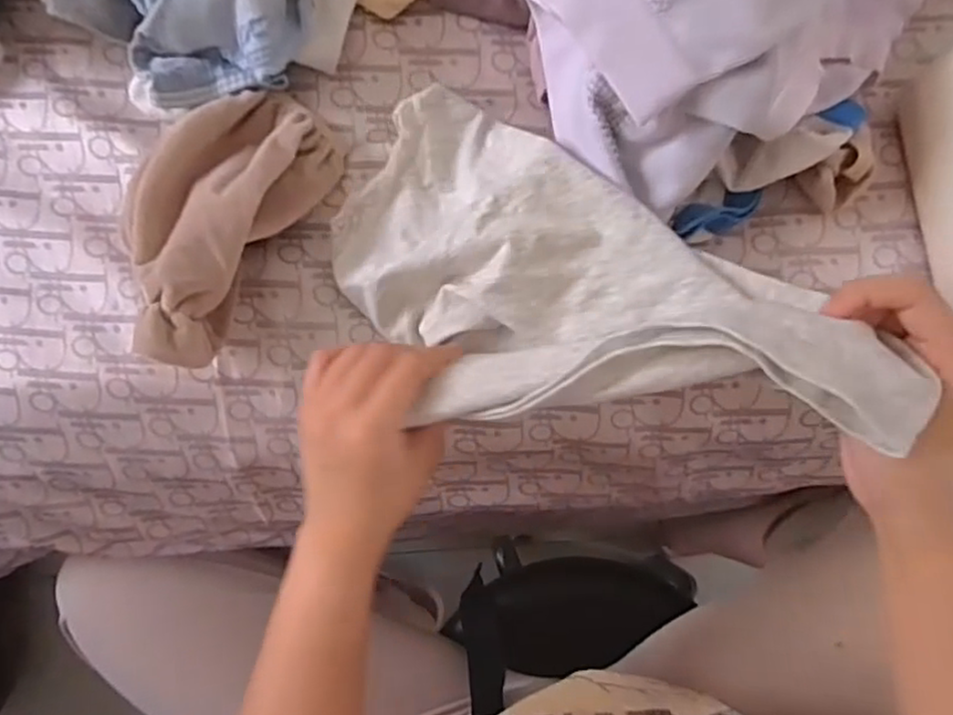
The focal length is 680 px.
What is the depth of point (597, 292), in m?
0.33
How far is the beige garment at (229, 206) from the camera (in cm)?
40.5
